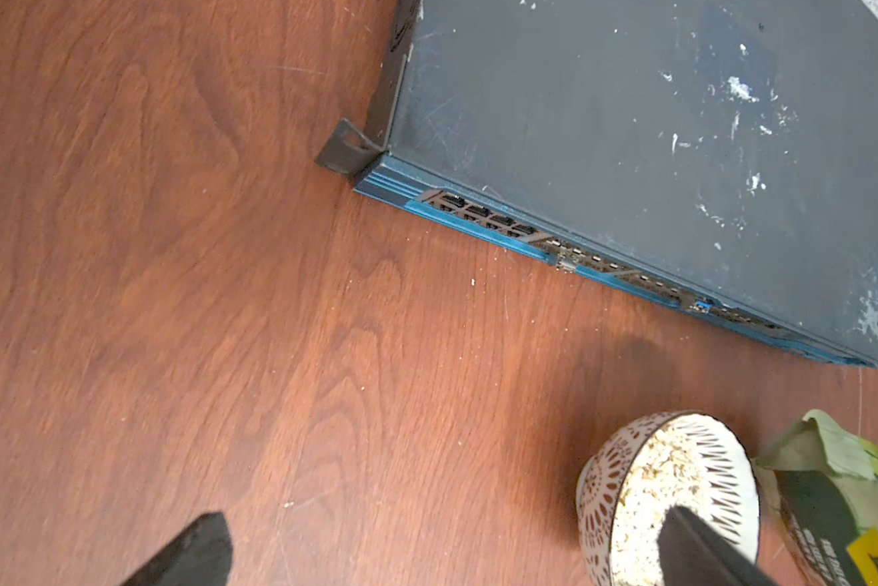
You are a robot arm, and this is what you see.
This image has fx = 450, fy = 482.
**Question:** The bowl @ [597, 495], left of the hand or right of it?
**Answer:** right

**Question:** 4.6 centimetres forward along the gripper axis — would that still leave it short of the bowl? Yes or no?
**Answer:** yes

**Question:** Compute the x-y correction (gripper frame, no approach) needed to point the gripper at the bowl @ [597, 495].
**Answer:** right: 7.3 centimetres / down: 10.4 centimetres

